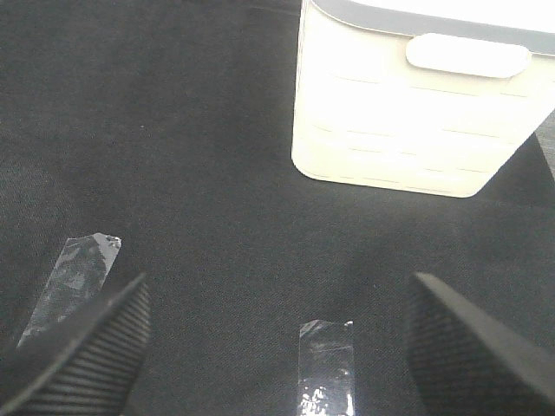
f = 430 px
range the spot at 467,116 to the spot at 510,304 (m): 0.176
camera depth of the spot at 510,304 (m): 0.398
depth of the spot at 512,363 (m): 0.076
